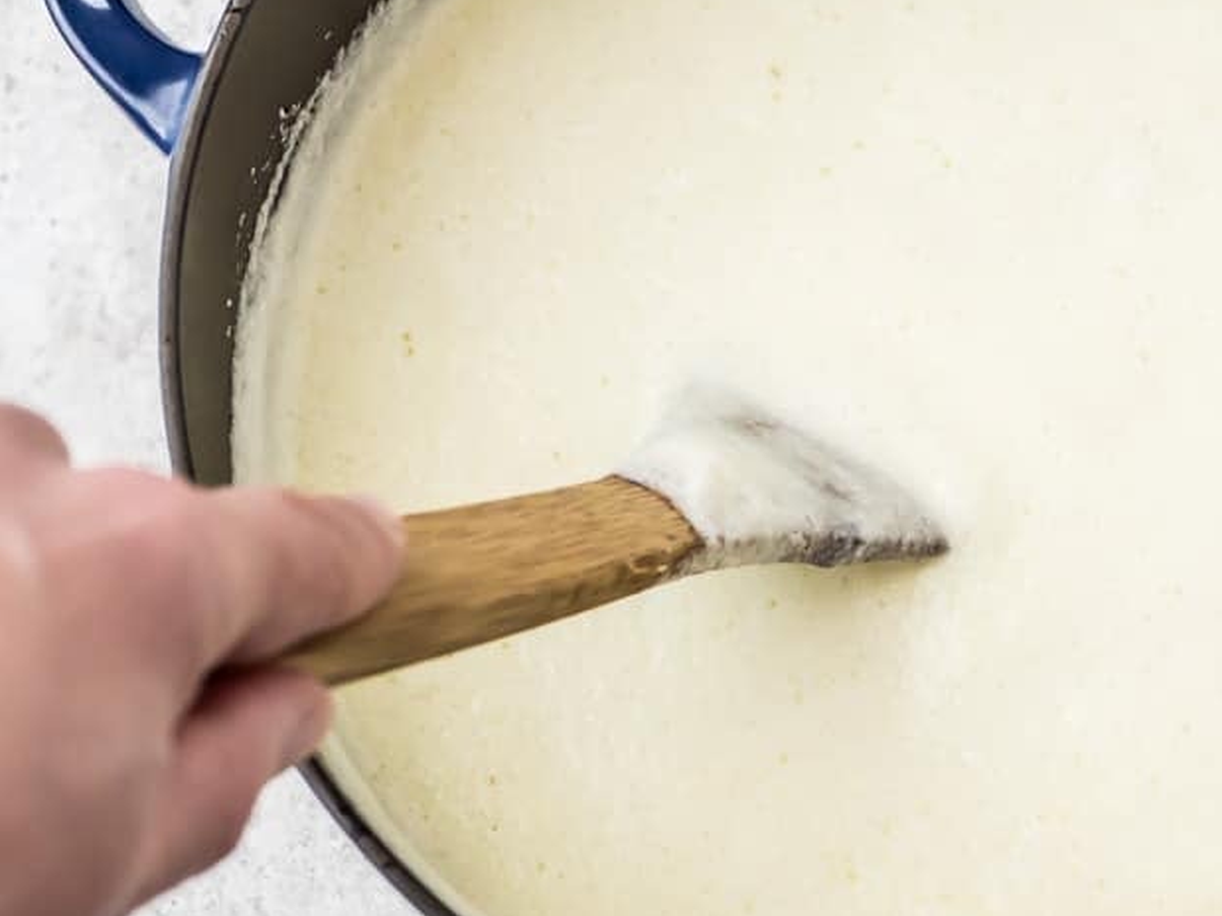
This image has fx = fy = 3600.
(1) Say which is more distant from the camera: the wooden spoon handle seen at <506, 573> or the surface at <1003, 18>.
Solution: The surface at <1003, 18>.
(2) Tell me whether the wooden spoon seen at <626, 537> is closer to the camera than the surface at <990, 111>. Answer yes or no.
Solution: Yes.
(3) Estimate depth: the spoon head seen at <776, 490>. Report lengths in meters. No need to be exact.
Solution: Around 0.55 m.
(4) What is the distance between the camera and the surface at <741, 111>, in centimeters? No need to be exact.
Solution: Around 64 cm.
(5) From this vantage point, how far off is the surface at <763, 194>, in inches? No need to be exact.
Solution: Around 25 in.
